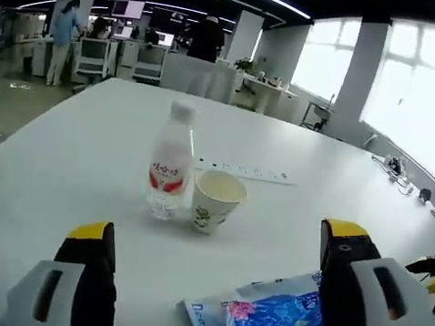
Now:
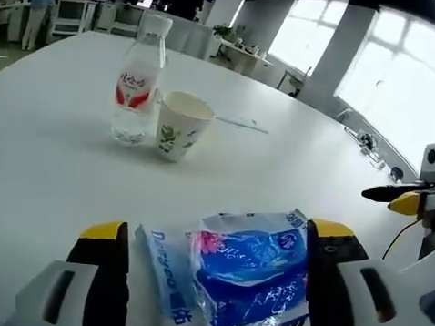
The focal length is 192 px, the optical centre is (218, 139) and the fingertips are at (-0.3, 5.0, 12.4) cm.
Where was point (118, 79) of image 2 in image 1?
[151, 166]
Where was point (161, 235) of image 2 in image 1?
[200, 306]
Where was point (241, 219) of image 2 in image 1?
[271, 285]
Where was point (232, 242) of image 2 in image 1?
[262, 308]
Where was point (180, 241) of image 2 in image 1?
[216, 311]
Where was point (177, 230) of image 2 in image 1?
[213, 300]
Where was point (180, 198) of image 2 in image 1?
[216, 270]
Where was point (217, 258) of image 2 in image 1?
[249, 323]
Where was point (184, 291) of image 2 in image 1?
out of view
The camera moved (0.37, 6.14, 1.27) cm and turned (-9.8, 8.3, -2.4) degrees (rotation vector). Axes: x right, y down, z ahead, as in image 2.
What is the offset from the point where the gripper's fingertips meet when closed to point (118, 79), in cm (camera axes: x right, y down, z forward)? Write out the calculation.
Match in image 1: (151, 166)
Lens distortion: too large to triangulate
Depth ≈ 19.8 cm
Right of the camera ≈ -11.8 cm
Down from the camera ≈ -7.0 cm
Offset = (right, down, depth) − fingertips = (-11.8, -7.0, 19.8) − (-0.3, 5.0, 12.4) = (-11.5, -12.0, 7.4) cm
Between the fingers? no
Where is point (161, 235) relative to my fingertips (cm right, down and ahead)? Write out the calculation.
Match in image 1: (200, 306)
Lens distortion: too large to triangulate
Depth ≈ 15.7 cm
Right of the camera ≈ -5.3 cm
Down from the camera ≈ 8.9 cm
Offset = (right, down, depth) − fingertips = (-5.3, 8.9, 15.7) − (-0.3, 5.0, 12.4) = (-5.0, 3.9, 3.3) cm
Between the fingers? no
